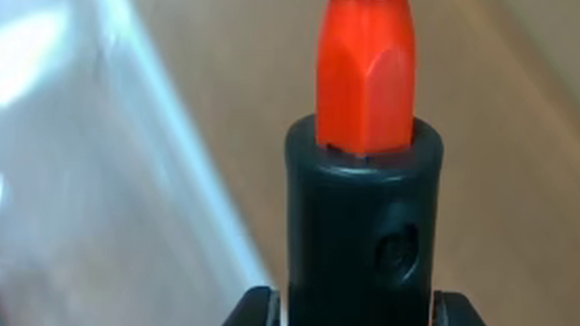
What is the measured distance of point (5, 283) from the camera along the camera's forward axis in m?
0.375

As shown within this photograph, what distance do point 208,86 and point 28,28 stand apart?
0.107 meters

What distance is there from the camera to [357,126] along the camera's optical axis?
0.074m

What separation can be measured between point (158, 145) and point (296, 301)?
0.326 metres

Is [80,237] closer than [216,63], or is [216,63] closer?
[80,237]

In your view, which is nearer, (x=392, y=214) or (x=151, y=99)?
(x=392, y=214)

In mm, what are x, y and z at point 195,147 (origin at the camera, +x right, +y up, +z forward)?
(-54, 10, 405)

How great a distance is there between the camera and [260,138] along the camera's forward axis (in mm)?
412

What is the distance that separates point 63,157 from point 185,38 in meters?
0.097

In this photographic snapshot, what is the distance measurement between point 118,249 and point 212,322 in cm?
6.5

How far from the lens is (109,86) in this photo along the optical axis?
0.402 metres

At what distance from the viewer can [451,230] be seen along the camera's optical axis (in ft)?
1.383

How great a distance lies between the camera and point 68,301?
379 millimetres

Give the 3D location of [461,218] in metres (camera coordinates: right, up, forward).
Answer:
(0.108, -0.034, 0.424)

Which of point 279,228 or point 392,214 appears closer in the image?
point 392,214

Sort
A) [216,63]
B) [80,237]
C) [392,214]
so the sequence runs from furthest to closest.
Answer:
[216,63]
[80,237]
[392,214]

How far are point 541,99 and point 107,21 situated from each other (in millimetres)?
285

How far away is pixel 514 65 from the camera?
450 millimetres

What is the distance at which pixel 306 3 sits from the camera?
0.433 metres

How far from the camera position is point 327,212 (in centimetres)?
7.7

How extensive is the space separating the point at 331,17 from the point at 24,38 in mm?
365

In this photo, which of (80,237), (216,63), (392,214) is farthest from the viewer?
(216,63)

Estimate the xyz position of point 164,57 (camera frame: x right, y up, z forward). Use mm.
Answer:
(-74, 64, 411)
